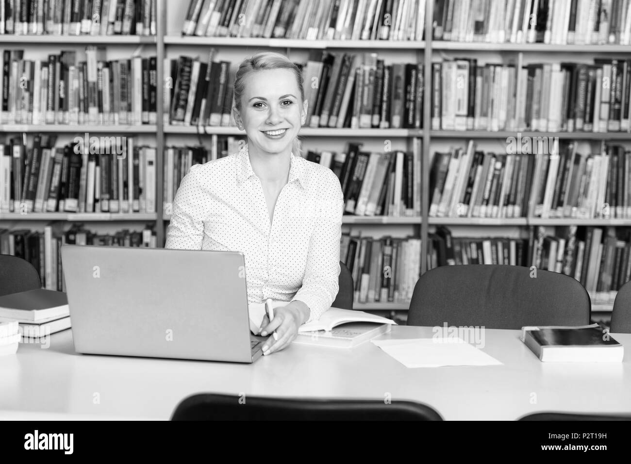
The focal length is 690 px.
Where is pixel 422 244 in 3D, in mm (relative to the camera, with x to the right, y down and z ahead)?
(484, 56, 3139)

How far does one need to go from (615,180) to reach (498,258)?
611 mm

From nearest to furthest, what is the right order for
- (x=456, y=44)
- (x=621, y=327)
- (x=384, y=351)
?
(x=384, y=351) → (x=621, y=327) → (x=456, y=44)

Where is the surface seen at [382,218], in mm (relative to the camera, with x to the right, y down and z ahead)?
(299, -59, 3084)

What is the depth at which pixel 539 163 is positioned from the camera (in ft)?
10.0

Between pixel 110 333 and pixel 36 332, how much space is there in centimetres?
29

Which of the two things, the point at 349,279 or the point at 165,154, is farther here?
the point at 165,154

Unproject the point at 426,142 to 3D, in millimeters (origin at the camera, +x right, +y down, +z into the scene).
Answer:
(493, -394, 3072)

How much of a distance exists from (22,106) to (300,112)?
1.66 metres

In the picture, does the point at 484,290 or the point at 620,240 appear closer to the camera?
the point at 484,290

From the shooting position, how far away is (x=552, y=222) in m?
3.08

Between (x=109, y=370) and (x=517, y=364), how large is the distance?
0.74 m

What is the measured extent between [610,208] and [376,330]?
6.57 feet

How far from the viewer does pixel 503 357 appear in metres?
1.34

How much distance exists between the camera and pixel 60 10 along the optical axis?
297 centimetres

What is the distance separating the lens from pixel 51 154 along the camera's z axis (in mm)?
3033

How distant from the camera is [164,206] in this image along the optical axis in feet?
10.1

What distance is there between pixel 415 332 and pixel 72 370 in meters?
0.73

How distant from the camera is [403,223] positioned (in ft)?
10.2

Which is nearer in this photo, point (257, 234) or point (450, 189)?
point (257, 234)

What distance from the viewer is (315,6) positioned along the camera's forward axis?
3002mm

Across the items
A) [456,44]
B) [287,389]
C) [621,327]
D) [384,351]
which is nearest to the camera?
[287,389]

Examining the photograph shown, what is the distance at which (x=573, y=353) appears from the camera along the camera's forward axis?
1.31 meters
